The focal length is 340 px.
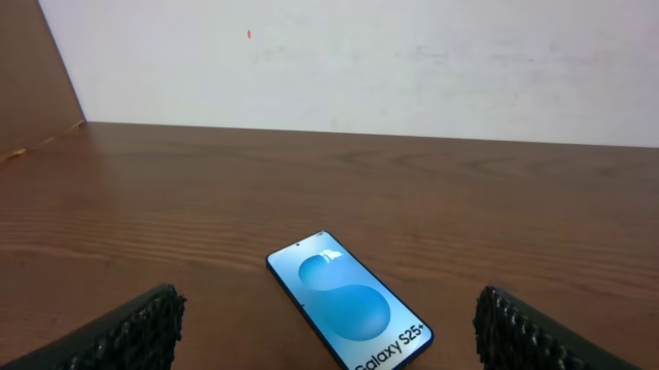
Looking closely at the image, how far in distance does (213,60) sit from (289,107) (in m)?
0.151

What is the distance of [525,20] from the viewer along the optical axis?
50.0cm

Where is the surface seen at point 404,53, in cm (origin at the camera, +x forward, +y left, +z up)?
(53.8, -11.6, 21.2)

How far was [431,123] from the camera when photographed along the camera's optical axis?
0.592 meters

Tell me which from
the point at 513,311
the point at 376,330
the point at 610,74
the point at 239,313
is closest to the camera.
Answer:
the point at 513,311

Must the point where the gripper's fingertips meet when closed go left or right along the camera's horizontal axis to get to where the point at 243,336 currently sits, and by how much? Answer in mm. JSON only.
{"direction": "left", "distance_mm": 70}

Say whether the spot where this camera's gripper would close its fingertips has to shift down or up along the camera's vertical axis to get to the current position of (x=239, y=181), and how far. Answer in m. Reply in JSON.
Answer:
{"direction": "up", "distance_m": 0.039}

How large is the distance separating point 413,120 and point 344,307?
402mm

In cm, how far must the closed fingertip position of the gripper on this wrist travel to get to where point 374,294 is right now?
21.0

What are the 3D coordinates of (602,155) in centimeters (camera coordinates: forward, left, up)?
(55.3, -45.2, 5.0)

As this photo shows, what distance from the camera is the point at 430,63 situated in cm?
54.2

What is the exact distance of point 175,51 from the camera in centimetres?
57.1

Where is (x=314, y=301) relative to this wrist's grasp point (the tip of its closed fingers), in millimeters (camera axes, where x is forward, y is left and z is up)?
(191, 14, -66)

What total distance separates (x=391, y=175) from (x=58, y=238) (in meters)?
0.413

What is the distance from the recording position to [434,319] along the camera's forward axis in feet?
0.925

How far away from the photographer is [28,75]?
54.9cm

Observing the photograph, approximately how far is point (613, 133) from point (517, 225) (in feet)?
1.166

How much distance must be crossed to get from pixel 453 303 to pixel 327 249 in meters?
0.127

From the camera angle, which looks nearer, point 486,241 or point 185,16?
point 486,241

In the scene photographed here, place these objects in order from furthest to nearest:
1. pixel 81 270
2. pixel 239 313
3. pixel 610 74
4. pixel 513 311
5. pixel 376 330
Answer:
pixel 610 74, pixel 81 270, pixel 239 313, pixel 376 330, pixel 513 311

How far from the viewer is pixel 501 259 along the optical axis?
34.3 centimetres

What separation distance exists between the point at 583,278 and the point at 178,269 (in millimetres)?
395

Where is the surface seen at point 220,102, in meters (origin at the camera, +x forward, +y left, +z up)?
(0.608, 0.203, 0.152)

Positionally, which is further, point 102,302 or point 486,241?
point 486,241

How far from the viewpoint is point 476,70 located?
541 millimetres

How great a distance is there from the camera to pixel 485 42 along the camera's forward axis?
1.705 feet

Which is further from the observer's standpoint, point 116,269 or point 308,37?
point 308,37
